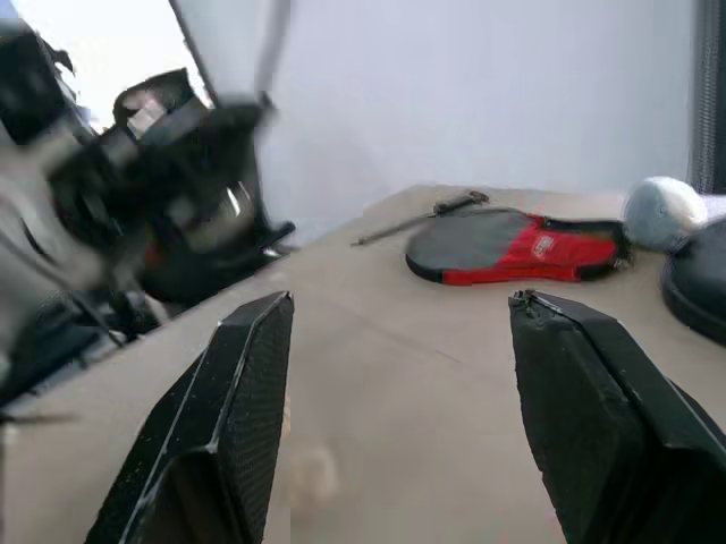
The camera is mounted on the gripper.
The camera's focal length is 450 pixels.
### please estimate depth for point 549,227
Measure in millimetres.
515

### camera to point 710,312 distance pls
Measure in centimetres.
32.5

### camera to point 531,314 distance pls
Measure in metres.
0.088

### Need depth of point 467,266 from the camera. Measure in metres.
0.502

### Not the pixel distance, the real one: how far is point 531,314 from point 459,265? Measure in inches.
17.0

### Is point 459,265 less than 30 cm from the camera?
No.

